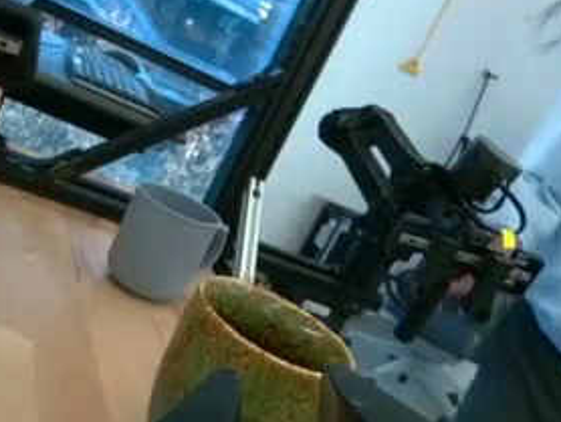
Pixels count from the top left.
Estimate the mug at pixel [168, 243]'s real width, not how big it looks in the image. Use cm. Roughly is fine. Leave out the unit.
10
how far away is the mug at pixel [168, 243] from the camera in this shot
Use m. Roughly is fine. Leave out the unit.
0.62
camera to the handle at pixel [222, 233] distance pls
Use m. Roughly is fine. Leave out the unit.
0.70
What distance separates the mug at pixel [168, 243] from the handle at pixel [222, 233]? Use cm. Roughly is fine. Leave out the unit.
9
